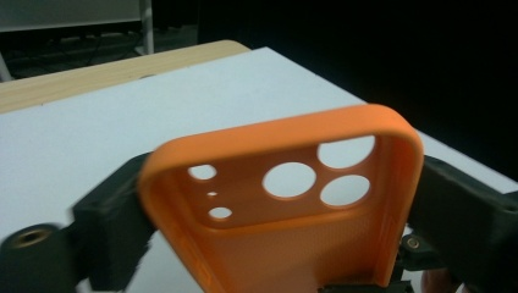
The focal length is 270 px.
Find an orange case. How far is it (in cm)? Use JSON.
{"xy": [292, 244], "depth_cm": 9.5}
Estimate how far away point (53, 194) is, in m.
0.22
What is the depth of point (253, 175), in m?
0.07
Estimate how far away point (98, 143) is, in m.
0.27
